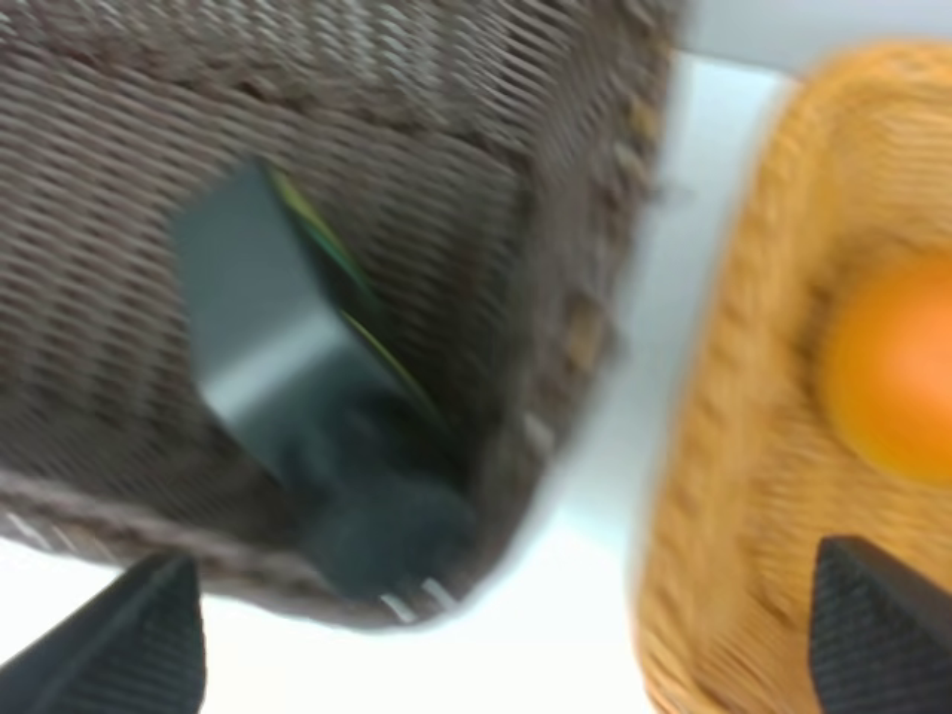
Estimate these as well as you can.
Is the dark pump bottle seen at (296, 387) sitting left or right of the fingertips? Left.
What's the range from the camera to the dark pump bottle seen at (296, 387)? Around 21.4 cm.
